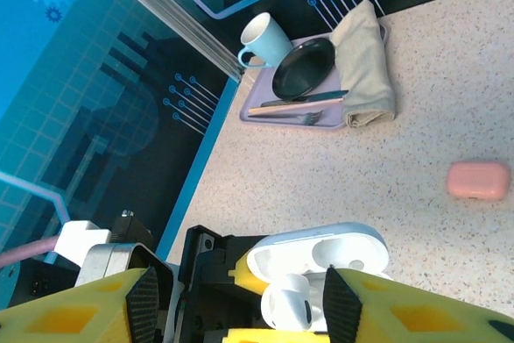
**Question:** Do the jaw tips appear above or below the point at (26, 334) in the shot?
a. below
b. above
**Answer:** b. above

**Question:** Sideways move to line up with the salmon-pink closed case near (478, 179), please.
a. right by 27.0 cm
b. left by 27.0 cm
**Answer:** a. right by 27.0 cm

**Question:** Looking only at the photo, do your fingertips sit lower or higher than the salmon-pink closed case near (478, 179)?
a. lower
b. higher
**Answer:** a. lower

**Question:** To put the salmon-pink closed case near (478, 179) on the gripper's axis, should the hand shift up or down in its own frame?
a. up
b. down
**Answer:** b. down

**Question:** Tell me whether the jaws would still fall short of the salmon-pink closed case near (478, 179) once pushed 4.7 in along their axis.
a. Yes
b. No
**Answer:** a. Yes

